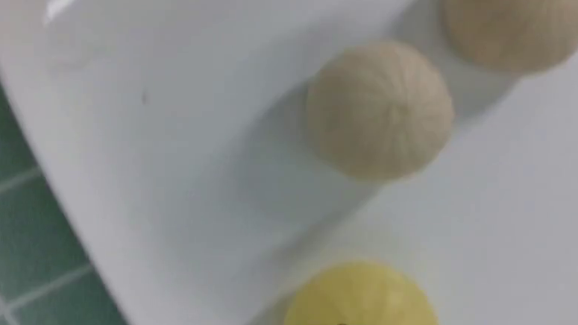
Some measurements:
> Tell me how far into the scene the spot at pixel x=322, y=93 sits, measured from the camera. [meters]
From the viewpoint of this photo, the spot at pixel x=322, y=93 is 0.233 m away.
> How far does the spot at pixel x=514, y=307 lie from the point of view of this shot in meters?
The z-distance from the camera to the spot at pixel x=514, y=307 is 0.273 m.
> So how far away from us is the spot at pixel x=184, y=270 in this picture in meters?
The spot at pixel x=184, y=270 lies at roughly 0.242 m from the camera.
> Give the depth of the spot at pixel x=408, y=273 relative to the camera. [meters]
The camera's distance to the spot at pixel x=408, y=273 comes out to 0.263 m.
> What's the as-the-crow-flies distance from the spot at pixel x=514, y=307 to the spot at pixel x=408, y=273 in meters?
A string stretched from the spot at pixel x=514, y=307 to the spot at pixel x=408, y=273 would measure 0.049 m.
